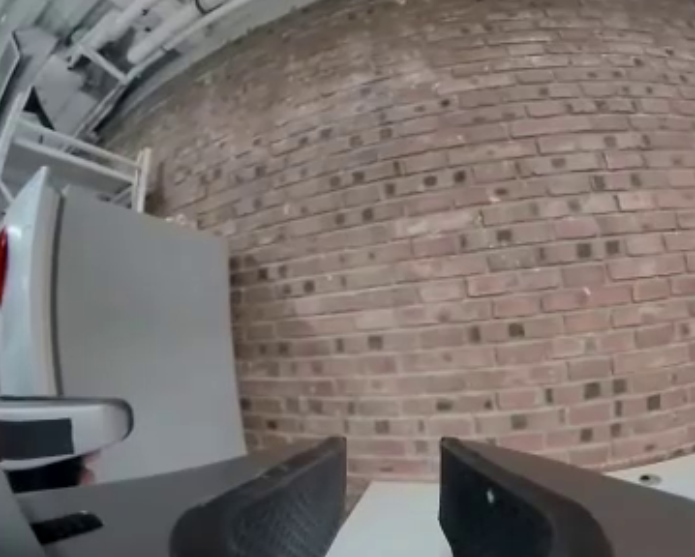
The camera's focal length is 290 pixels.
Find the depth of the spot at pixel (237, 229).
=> Approximately 38.7 in
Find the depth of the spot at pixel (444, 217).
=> Approximately 28.3 in
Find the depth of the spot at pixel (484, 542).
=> Approximately 2.4 in
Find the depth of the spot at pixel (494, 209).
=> Approximately 26.4 in
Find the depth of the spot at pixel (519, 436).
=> Approximately 23.0 in
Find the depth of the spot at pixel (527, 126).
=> Approximately 25.7 in
